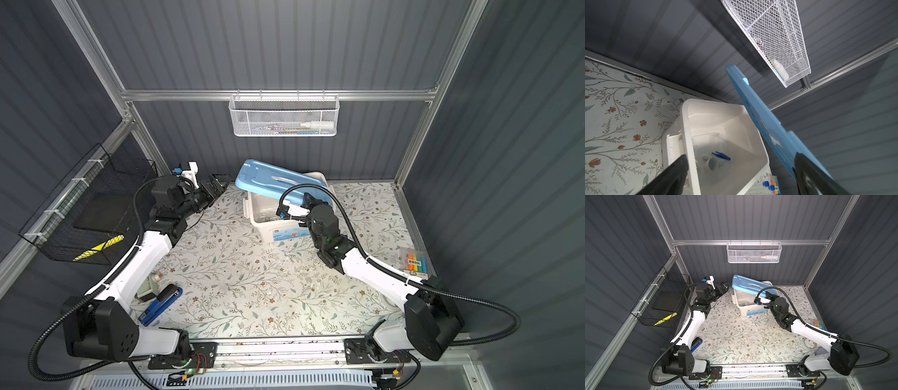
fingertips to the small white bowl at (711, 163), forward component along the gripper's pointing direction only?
0.188 m along the approach axis.

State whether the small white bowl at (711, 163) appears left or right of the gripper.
Should be left.

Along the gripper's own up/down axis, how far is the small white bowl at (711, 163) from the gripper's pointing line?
Offset is 0.281 m down.

